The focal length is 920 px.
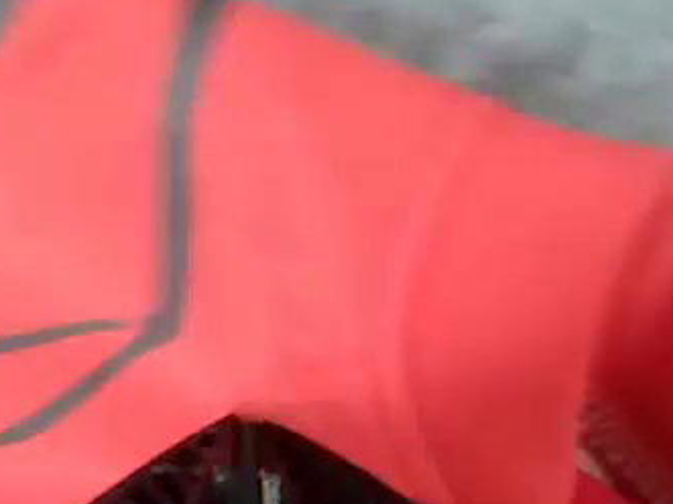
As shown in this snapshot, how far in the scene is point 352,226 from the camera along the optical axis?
0.352 ft

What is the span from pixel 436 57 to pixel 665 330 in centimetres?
4.2

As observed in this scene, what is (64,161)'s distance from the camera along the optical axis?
0.353ft

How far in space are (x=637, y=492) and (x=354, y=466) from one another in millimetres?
37

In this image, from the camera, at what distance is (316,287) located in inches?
4.36

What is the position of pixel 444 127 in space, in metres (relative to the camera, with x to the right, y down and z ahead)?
(0.012, -0.014, 0.105)

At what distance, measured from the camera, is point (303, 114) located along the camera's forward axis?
0.106 m

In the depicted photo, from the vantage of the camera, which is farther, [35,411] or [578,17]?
[35,411]

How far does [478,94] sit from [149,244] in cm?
4.2

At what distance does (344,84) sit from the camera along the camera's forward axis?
0.345ft

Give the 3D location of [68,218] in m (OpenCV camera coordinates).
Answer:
(-0.032, -0.004, 0.110)

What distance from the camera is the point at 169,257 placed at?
0.367 ft

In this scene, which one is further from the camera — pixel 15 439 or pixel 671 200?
pixel 15 439

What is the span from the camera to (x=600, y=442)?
11.5cm

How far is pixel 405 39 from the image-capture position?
105mm

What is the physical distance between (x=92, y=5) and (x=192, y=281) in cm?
3.3

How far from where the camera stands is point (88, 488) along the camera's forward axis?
12.7 cm

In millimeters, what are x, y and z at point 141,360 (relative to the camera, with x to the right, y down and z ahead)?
(-25, 14, 118)
